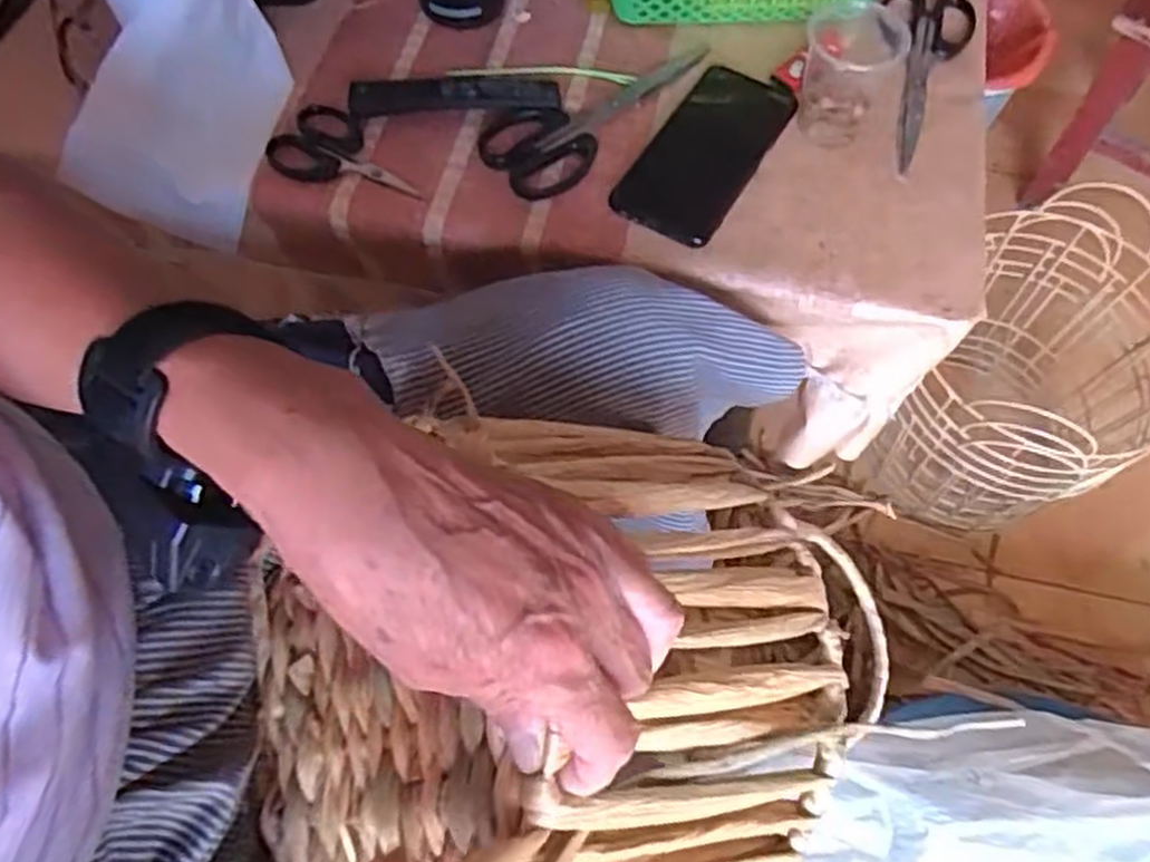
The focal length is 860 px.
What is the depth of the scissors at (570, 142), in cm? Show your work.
Opposite edges: (479, 135), (701, 62)
Actual size parallel to the image plane ≈ 17.2 cm
Size in pixels = √((701 − 479)² + (135 − 62)²) = 234 px
Depth = focal length × actual size ÷ size in pixels = 860 × 17.2 ÷ 234 = 63.2 cm
